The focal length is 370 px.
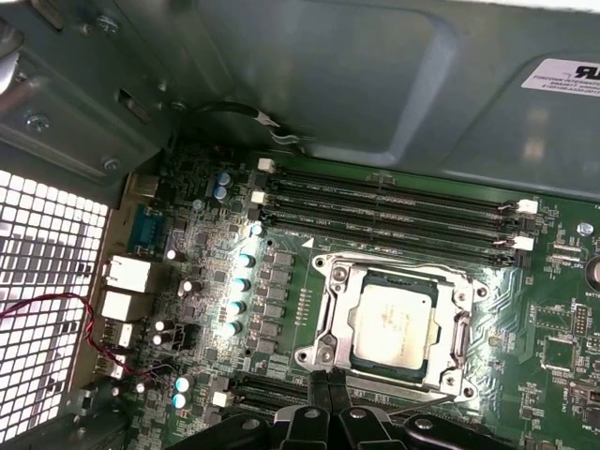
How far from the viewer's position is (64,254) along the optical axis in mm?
174

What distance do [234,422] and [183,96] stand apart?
0.147 meters

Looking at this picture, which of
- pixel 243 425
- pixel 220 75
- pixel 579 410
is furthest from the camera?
pixel 579 410

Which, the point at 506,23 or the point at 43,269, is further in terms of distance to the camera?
the point at 43,269

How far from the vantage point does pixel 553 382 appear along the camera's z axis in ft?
0.663

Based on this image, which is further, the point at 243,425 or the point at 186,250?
the point at 186,250

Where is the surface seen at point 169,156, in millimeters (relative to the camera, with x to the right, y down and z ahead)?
(-84, -48, 241)

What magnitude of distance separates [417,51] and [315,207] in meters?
0.118

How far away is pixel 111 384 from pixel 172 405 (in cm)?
3.9

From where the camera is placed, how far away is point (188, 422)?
0.218m

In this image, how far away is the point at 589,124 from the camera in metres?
0.139

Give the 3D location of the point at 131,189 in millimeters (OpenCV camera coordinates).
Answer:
(-96, -23, 213)

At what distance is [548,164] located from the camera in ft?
0.592

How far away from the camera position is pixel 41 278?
0.163 meters

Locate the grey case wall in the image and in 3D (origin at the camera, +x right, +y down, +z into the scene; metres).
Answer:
(329, 84), at (0.013, -0.060, 0.154)

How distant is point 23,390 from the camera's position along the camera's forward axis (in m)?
0.164

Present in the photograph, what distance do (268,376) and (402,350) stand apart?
0.257 feet

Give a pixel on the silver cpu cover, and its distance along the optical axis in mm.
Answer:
(343, 315), 211 mm

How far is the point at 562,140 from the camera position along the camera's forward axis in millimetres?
154
